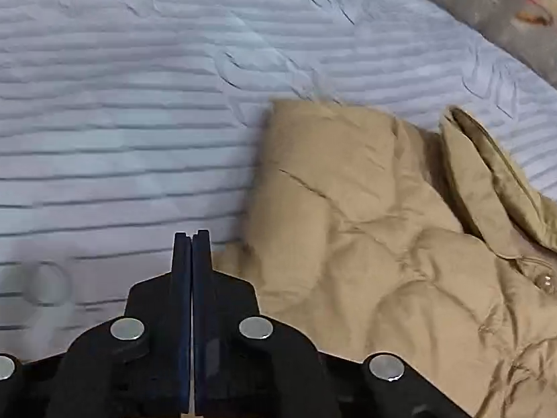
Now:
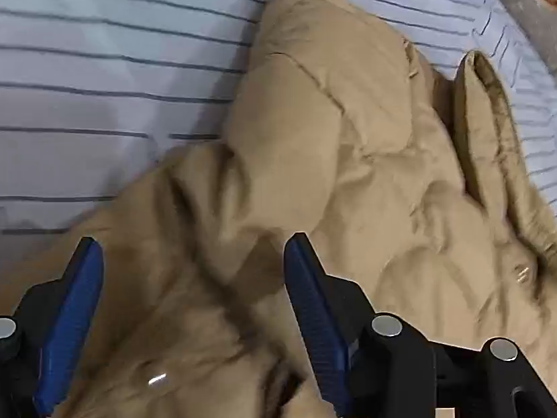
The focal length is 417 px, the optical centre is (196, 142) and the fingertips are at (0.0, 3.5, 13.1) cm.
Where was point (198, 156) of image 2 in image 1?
[229, 254]
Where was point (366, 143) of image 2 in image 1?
[350, 217]
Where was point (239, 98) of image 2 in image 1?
[253, 208]
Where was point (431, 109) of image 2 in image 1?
[417, 170]
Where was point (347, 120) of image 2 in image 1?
[332, 205]
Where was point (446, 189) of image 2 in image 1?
[433, 233]
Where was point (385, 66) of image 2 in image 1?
[365, 152]
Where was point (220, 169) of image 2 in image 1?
[241, 259]
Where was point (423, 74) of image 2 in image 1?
[410, 142]
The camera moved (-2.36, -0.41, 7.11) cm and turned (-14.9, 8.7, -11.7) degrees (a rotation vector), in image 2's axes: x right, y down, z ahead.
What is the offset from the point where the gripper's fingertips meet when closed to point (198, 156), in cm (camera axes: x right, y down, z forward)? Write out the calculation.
Match in image 1: (229, 254)
Lens distortion: small
Without the rotation = (229, 254) rotated by (14.9, -8.7, 11.7) degrees = (154, 141)
Shift in x = 154 - 198 = -44 px
Pixels from centre = 154 - 196 = -42 px
Depth = (focal length * move right - pixels from centre * move ahead) / shift = (417 * (-2.36) - (-42) * 7.11) / (-44) = (-984.12 - (-298.62)) / (-44) = -685.5 / (-44) = 15.6 cm
Right of the camera = (x - centre x) * depth / focal length = (198 - 196) * 15.6 / 417 = 0.1 cm
Down from the camera = (y - centre y) * depth / focal length = (156 - 142) * 15.6 / 417 = 0.5 cm
From the fingertips = (right, down, depth) - fingertips = (0.1, 0.5, 15.6) - (0.0, 3.5, 13.1) = (0.1, -3.0, 2.5) cm
Is that point where the fingertips would close? no
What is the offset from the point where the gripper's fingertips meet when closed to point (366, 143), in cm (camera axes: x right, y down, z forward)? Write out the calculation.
Match in image 1: (350, 217)
Lens distortion: small
Without the rotation = (350, 217) rotated by (14.9, -8.7, 11.7) degrees = (273, 129)
Shift in x = 273 - 366 = -93 px
Pixels from centre = 273 - 196 = 77 px
Depth = (focal length * move right - pixels from centre * move ahead) / shift = (417 * (-2.36) - 77 * 7.11) / (-93) = (-984.12 - 547.47) / (-93) = -1531.59 / (-93) = 16.5 cm
Right of the camera ~ 7.2 cm
Down from the camera ~ 0.0 cm
From the fingertips = (right, down, depth) - fingertips = (7.2, 0.0, 16.5) - (0.0, 3.5, 13.1) = (7.2, -3.5, 3.4) cm
Is that point where the fingertips would close? no
